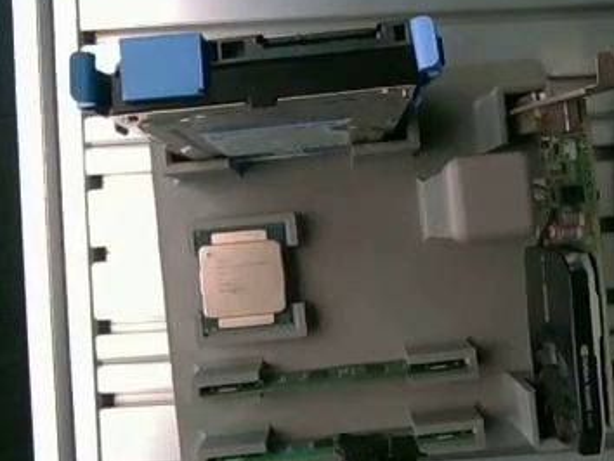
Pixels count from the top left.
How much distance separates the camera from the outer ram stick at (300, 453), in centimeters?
35.0 centimeters
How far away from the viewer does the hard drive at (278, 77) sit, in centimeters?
22.1 centimeters
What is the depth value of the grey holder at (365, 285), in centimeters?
36.7 centimeters
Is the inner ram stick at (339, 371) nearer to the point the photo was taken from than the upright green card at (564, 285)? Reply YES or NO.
NO
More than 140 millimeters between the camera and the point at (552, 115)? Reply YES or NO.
YES
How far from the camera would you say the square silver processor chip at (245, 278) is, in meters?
0.356 meters
